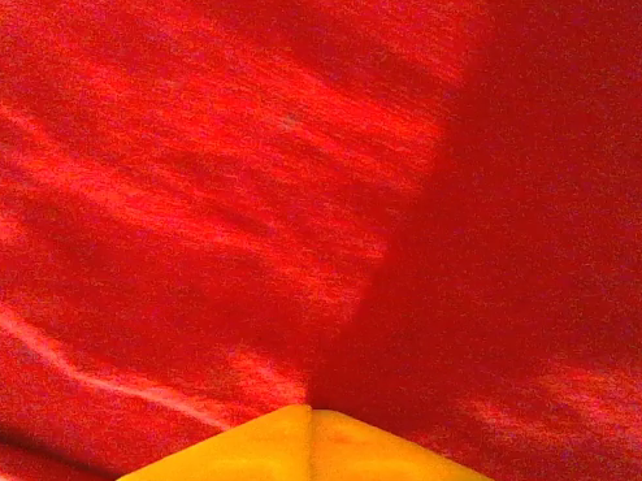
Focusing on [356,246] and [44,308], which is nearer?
[356,246]

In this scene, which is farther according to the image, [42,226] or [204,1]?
[42,226]

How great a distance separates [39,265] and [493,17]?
0.310ft

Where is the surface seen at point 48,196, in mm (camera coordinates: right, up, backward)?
(-51, 8, -94)

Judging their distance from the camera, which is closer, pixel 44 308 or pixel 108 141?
pixel 108 141

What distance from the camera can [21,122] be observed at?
89mm

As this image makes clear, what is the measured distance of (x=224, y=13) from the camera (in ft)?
0.234

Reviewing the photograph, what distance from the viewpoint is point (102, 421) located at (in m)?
0.119

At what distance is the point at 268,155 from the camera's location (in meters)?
0.079

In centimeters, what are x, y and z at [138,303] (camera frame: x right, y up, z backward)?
(-3.6, -1.2, -10.0)

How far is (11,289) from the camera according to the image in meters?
0.109

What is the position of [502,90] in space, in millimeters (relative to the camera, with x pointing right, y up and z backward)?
(23, 19, -66)

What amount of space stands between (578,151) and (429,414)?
0.165 ft

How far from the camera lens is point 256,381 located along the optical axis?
99mm

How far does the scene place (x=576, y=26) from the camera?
61 mm

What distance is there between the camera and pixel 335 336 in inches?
3.51

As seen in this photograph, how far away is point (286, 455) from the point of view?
0.072 meters

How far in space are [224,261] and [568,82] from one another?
0.059 meters

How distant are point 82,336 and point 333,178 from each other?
0.069 metres

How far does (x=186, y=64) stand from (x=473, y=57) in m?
0.041

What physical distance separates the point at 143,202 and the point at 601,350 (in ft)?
0.253
